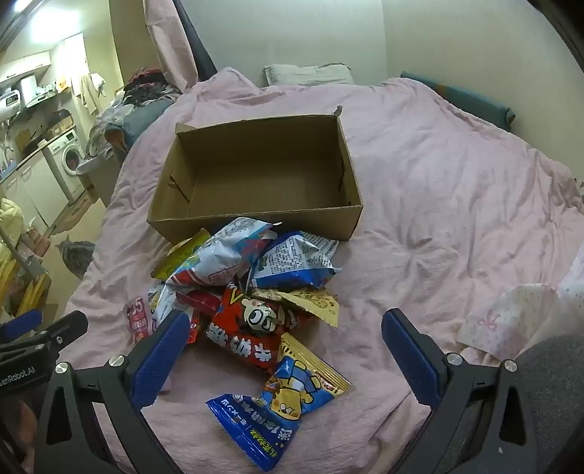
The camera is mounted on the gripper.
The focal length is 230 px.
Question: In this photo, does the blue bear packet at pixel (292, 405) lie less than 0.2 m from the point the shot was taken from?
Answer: yes

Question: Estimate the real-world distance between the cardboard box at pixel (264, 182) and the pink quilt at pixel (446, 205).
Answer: 0.333 m

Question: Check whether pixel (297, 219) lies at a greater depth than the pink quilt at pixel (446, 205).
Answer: no

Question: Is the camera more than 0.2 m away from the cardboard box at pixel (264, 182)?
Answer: yes

